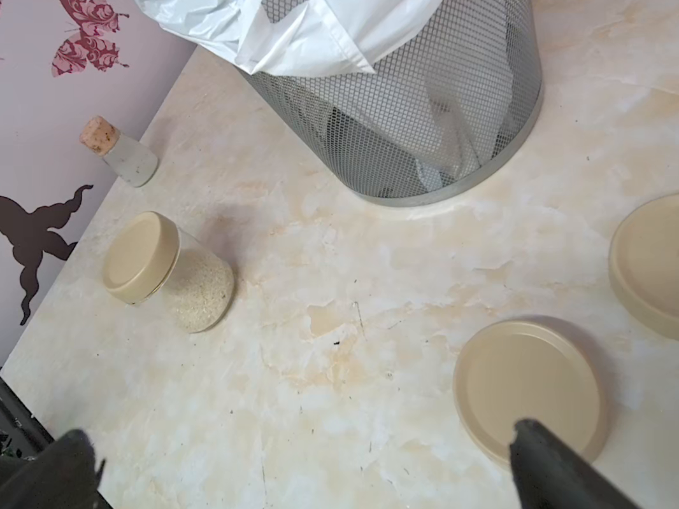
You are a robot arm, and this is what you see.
<question>I'd like the distance from the camera to the jar at (163,270).</question>
<answer>15.4 inches</answer>
<question>In this picture, the round beige lid at (524,373) is left of the gripper or right?</question>
<answer>right</answer>
<question>Along the gripper's forward direction, how far do the fingertips have left to the round beige lid at (524,373)?</question>
<answer>5.3 inches</answer>
<question>The jar at (163,270) on the left side of the tool? Yes or no?</question>
<answer>yes</answer>
